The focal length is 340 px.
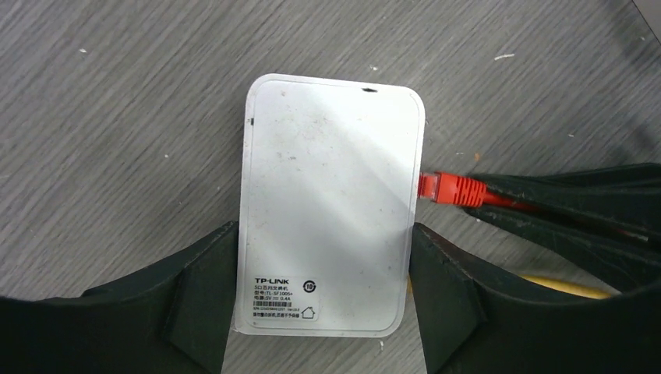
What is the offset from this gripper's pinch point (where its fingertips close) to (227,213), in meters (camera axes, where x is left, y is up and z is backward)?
(0.043, 0.007, -0.001)

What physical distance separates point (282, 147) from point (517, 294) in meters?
0.089

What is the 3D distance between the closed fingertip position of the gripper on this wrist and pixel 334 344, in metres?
0.060

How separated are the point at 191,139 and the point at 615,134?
203mm

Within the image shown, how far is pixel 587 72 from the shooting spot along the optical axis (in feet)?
0.526

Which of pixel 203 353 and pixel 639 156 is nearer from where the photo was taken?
pixel 203 353

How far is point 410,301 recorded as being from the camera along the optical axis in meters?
0.165

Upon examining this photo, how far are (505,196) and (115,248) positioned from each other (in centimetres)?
17.0

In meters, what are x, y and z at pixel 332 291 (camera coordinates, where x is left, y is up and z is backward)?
(-0.001, -0.040, -0.134)

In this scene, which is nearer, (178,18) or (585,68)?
(178,18)

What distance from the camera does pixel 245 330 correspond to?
0.132 m

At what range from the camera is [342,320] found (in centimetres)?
13.5

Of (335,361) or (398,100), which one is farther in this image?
(335,361)

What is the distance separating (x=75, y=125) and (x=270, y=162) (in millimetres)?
86

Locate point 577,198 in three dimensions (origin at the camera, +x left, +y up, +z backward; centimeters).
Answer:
(-9.1, -0.3, -12.2)

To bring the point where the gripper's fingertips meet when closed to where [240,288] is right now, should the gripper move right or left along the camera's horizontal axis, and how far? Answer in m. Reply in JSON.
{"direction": "left", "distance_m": 0.033}

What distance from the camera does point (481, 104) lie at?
15.7 cm

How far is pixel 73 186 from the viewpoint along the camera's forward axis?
14.2cm

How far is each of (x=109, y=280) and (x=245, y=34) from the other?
0.123m

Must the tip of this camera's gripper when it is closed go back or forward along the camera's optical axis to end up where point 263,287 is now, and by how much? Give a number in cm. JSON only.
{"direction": "back", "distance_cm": 1.9}

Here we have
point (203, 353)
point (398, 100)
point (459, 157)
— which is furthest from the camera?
point (459, 157)

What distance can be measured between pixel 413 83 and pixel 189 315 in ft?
0.419

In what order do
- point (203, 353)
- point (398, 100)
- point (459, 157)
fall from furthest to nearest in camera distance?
point (459, 157)
point (398, 100)
point (203, 353)

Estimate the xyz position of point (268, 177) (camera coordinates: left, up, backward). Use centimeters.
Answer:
(2.3, 0.5, -12.7)

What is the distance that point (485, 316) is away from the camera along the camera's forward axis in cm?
7.4

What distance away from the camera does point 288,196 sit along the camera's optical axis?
0.422ft

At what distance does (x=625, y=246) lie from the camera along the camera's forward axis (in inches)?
4.45
